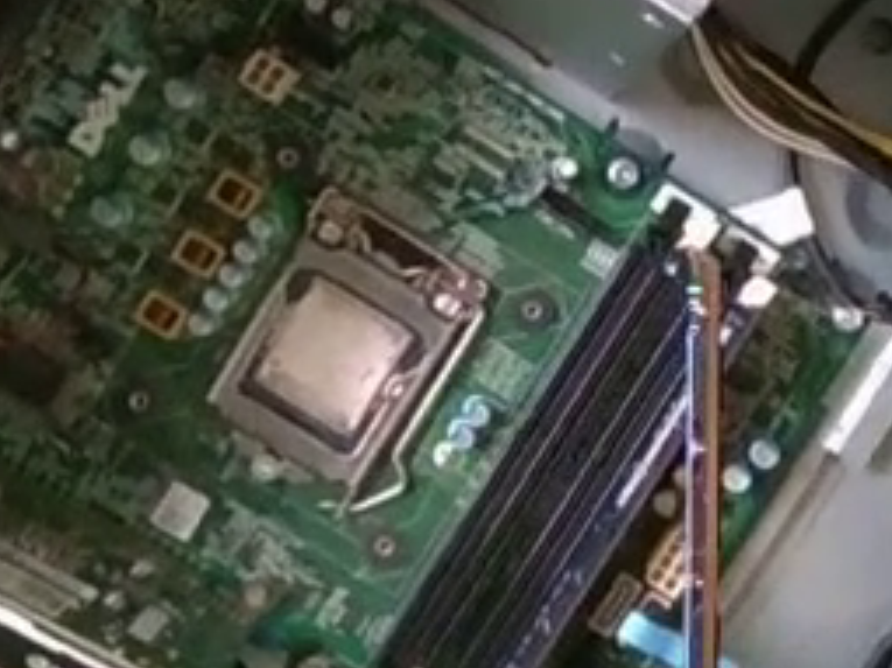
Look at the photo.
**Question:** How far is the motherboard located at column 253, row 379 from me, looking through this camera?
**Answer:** ~36.0 cm

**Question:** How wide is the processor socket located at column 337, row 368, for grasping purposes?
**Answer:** ~5.0 cm

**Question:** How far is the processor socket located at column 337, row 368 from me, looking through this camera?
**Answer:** ~36.1 cm

